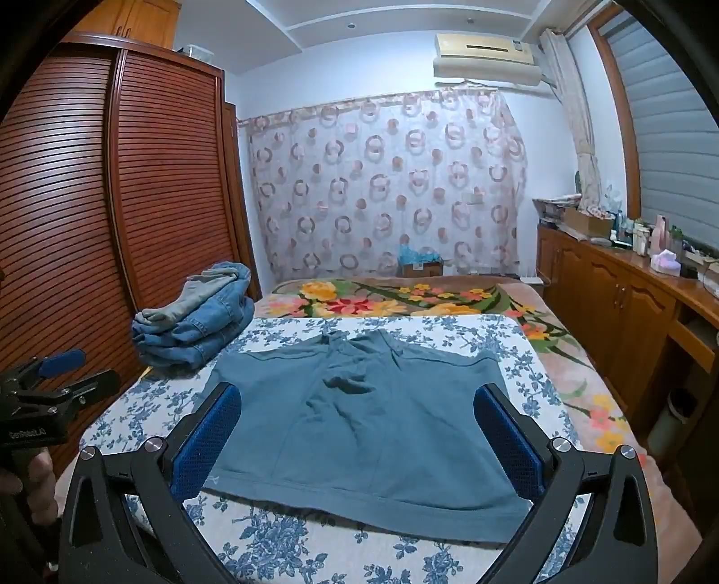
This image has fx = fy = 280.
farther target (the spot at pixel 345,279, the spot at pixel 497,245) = The spot at pixel 497,245.
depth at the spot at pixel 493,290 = 4.0 ft.
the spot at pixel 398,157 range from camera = 6.2 ft.
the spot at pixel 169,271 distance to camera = 3.3 ft.
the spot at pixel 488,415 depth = 0.3 ft.
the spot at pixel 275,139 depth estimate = 6.5 ft.
